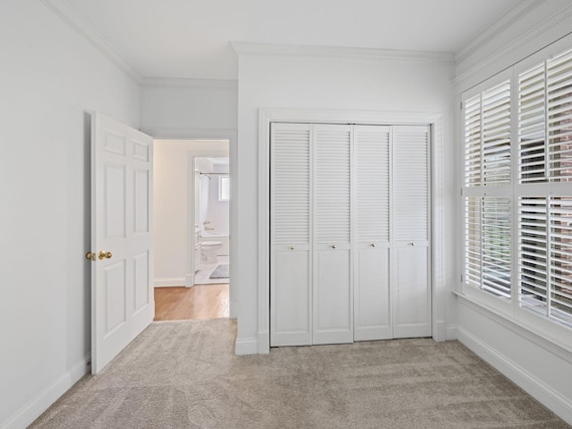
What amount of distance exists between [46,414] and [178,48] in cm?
292

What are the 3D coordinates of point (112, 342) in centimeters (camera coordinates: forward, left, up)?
(277, 145, -107)

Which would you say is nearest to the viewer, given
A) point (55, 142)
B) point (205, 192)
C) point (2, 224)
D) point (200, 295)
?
point (2, 224)

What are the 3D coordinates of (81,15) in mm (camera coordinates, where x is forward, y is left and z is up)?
(2454, 1502, 1469)

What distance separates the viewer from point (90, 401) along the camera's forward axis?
7.24ft

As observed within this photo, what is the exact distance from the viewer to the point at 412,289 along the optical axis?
302 centimetres

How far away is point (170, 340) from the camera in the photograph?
317 centimetres

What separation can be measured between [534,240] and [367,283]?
4.44 ft

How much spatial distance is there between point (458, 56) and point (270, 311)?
2.89m

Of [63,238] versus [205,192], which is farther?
[205,192]

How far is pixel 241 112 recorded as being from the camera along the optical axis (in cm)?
286

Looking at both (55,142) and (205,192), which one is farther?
(205,192)

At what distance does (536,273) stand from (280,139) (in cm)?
218

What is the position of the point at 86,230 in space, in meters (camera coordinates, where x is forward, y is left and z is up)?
(2.64, 1.58, -0.13)

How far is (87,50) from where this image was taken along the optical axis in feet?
8.68

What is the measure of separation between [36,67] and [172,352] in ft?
7.69

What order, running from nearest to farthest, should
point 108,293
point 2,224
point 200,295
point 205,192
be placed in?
point 2,224 → point 108,293 → point 200,295 → point 205,192

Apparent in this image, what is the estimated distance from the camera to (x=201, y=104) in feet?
12.3

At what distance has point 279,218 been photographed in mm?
2911

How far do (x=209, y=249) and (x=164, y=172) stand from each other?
2317mm

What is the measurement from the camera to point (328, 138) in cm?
292

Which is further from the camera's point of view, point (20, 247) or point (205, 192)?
point (205, 192)

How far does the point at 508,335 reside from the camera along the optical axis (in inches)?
92.5
